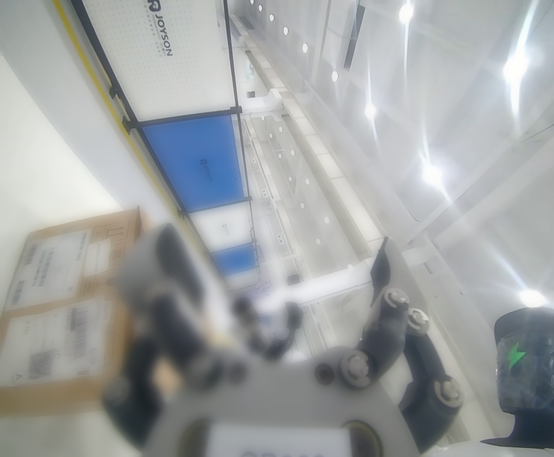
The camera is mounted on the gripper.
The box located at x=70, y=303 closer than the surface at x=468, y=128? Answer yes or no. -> yes
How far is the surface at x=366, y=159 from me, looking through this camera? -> 5.4 m from the camera.
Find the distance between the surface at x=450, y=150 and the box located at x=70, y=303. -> That's roughly 4.9 m.
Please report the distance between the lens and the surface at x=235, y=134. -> Estimated at 2.4 m.
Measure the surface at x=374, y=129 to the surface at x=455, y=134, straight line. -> I get 1.8 m.
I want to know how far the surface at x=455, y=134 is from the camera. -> I'd say 3.4 m.
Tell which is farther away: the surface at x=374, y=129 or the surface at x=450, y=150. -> the surface at x=374, y=129
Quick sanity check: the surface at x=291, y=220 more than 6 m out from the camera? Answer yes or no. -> yes
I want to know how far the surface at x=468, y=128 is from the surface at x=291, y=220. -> Close to 5.5 m.
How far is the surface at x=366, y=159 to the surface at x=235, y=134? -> My estimate is 4.1 m.
